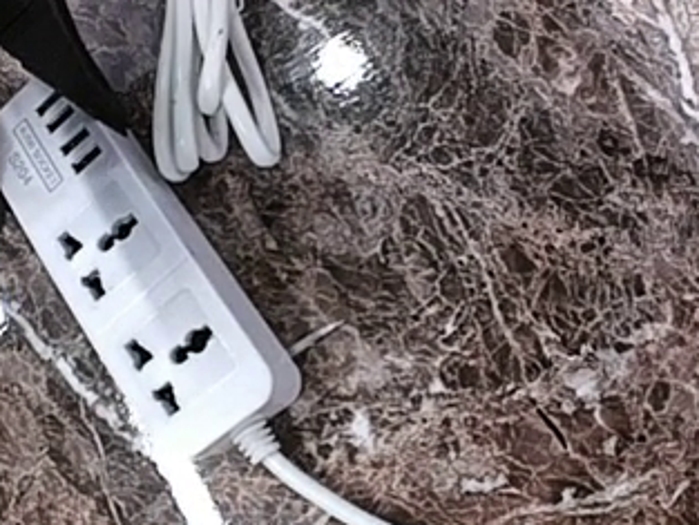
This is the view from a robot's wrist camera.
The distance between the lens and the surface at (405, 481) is 10.3 in.
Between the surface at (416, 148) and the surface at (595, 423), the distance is 4.6 in.
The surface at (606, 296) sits 10.3 in from the camera.
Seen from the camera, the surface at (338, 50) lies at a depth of 11.6 in.
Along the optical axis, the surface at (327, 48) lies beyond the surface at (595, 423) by 1.6 in.
